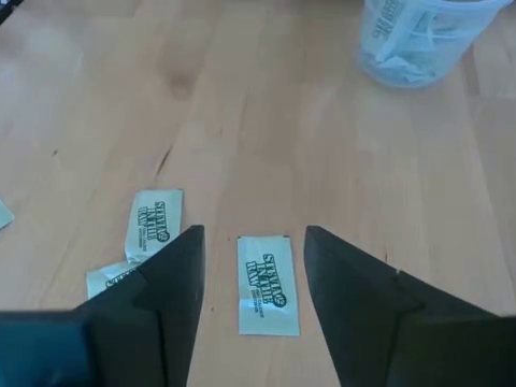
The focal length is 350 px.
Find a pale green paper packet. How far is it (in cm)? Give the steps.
Location: (100, 278)
Edge pixels: (87, 286), (127, 262)
Apparent span = √((127 − 87)² + (286 − 262)²) = 47 px
Actual span ≈ 2.8 cm
Distance = focal length × actual span / apparent span = 350 × 2.8 / 47 = 20.9 cm
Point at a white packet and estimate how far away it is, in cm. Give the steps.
Location: (268, 297)
Edge pixels: (267, 237), (269, 335)
Apparent span = √((269 − 267)² + (335 − 237)²) = 98 px
Actual span ≈ 6.1 cm
Distance = focal length × actual span / apparent span = 350 × 6.1 / 98 = 21.8 cm
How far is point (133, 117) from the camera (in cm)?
29.6
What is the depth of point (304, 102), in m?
0.301
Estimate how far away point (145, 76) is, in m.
0.324
